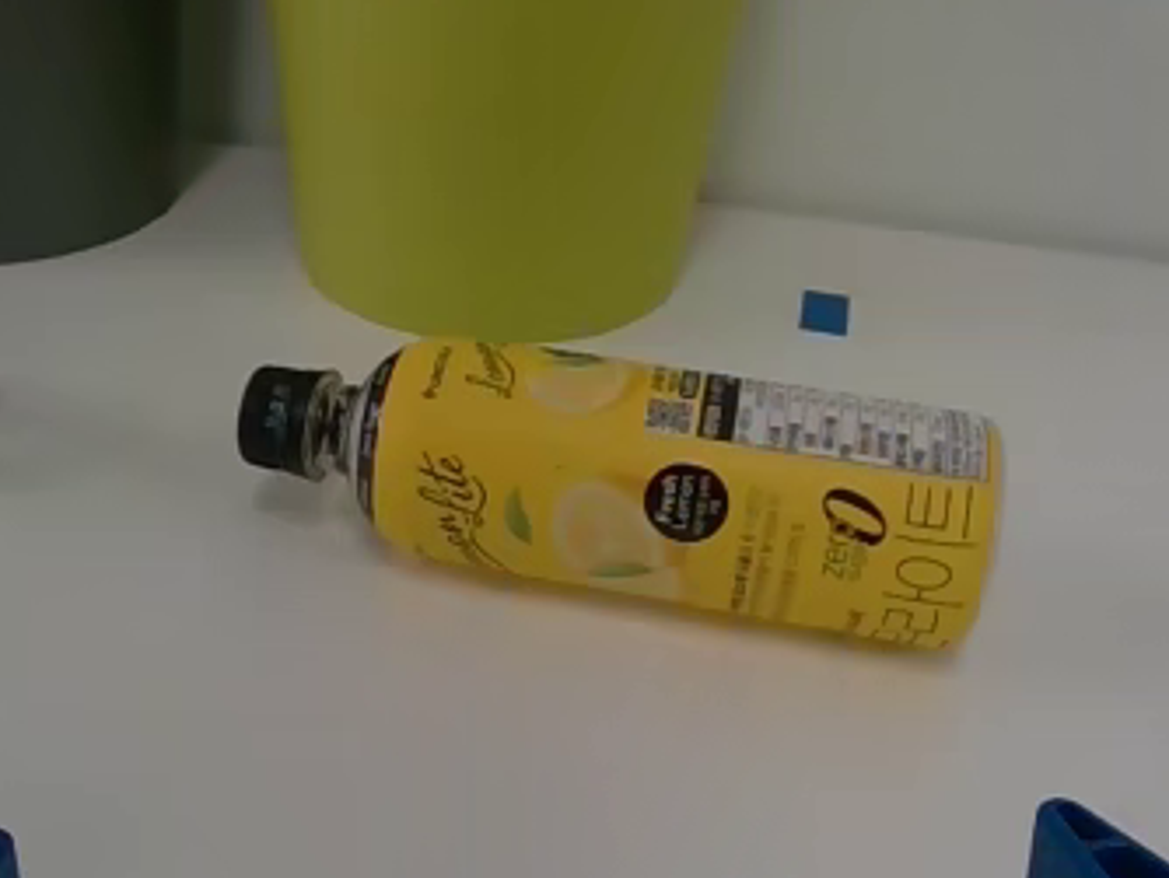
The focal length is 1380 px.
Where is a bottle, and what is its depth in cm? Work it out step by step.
Position in the image: (705, 491)
Opposite edges: (239, 421), (993, 538)
Size in pixels = √((993 - 239)² + (538 - 421)²) = 763 px
Physical size ≈ 20.5 cm
Distance from the camera = focal length × physical size / size in pixels = 1380 × 20.5 / 763 = 37.1 cm
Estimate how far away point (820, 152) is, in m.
0.641
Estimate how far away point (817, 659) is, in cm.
37.5
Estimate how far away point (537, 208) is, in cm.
48.9
